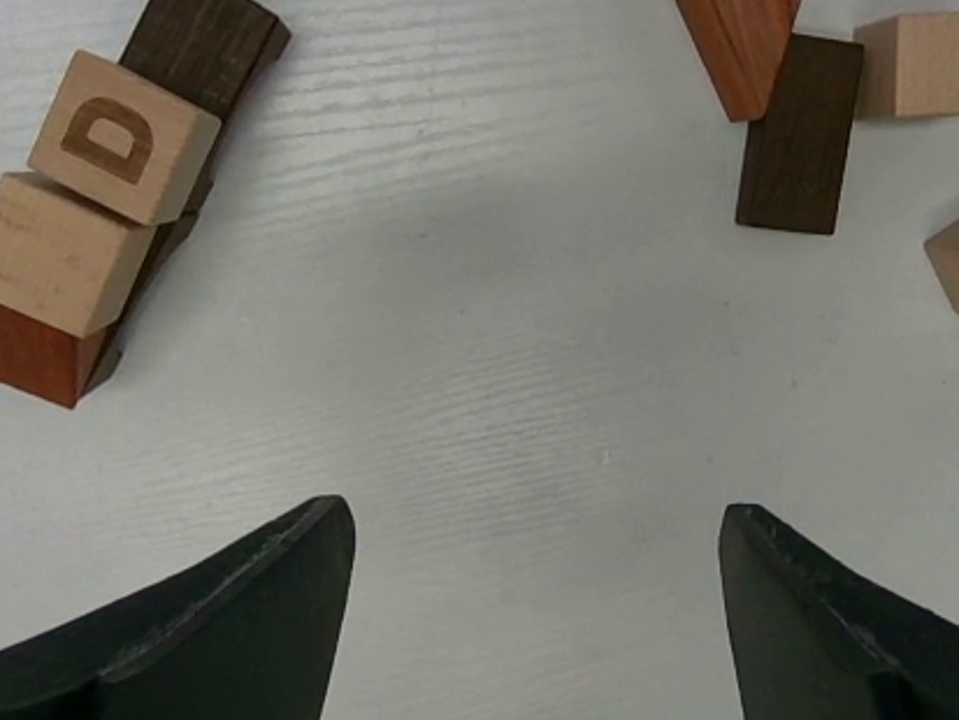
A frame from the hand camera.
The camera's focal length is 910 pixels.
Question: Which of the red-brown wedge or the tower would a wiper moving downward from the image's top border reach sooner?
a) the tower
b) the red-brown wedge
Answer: b) the red-brown wedge

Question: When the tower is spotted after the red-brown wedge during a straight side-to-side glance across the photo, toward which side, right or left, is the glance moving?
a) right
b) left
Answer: b) left

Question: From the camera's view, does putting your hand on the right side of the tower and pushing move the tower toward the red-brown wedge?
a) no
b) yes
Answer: a) no

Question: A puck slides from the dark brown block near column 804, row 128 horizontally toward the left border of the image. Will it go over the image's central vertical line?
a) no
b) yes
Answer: b) yes

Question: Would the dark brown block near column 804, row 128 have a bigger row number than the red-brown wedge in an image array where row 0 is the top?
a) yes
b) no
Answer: a) yes

